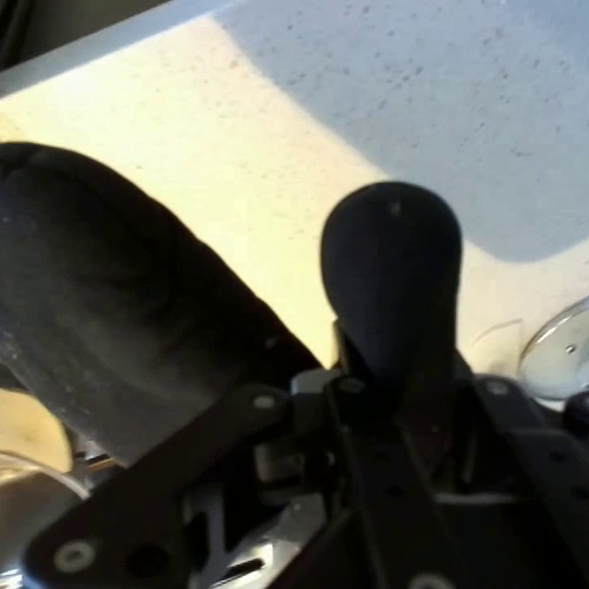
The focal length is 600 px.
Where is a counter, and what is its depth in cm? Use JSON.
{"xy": [273, 180], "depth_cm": 39.6}
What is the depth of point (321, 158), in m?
0.390
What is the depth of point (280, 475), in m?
0.121
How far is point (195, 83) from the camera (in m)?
0.340
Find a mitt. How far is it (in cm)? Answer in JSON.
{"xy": [101, 295], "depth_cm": 17.0}
